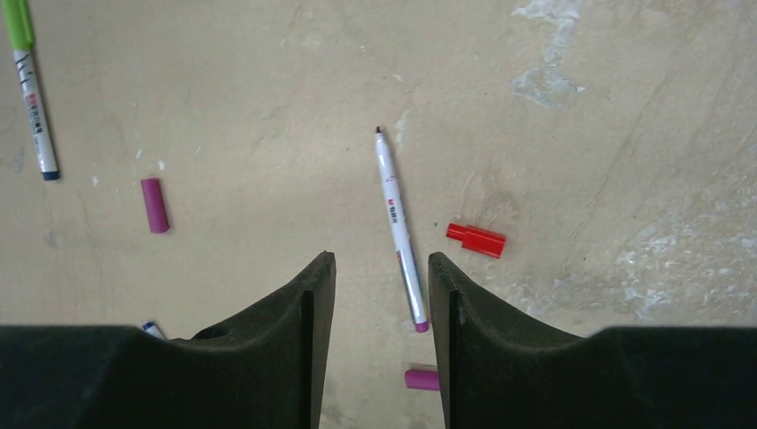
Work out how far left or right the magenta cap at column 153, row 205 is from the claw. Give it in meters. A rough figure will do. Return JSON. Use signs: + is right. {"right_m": -0.17}
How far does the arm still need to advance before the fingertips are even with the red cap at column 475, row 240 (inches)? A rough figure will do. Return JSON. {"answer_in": 2}
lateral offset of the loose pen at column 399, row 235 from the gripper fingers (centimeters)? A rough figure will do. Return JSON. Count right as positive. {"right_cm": 1}
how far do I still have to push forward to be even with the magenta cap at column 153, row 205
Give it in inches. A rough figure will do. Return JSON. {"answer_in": 4}
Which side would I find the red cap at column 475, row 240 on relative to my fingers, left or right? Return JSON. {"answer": "right"}
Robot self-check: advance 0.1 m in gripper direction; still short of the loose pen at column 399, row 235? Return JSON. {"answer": false}
